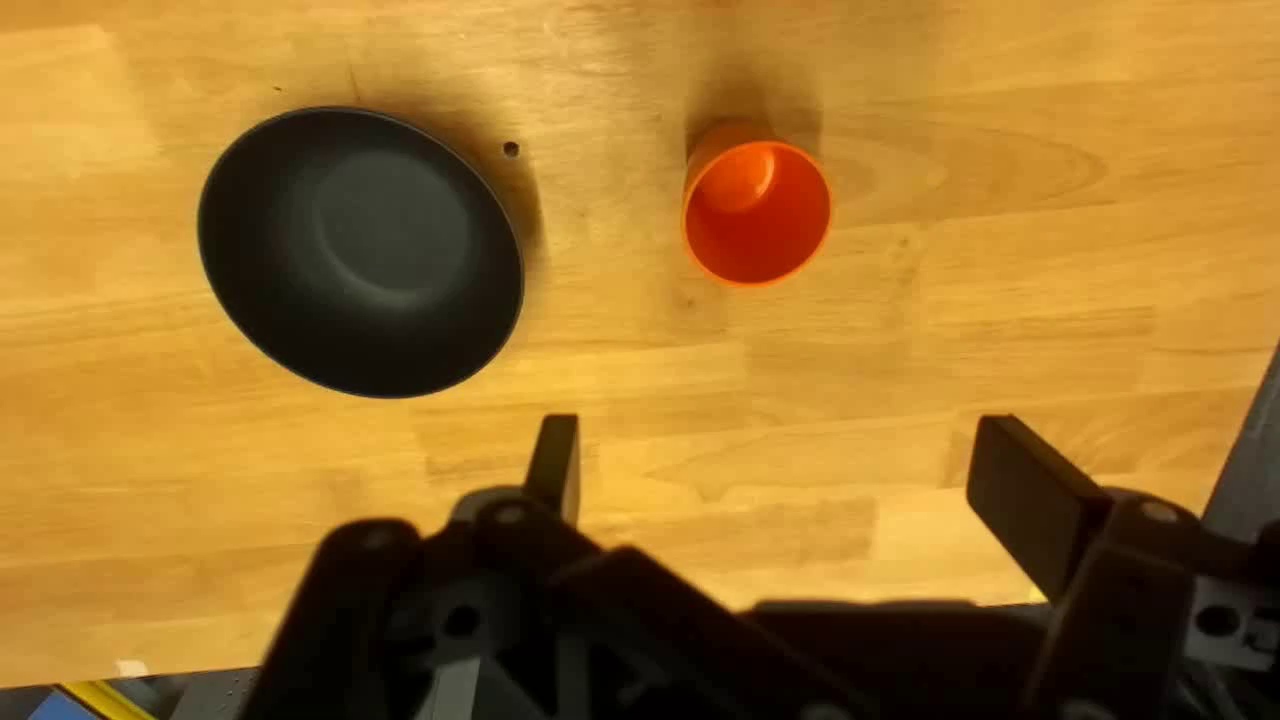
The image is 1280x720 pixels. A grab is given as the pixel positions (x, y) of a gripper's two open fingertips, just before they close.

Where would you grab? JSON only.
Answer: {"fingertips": [[196, 150], [322, 209]]}

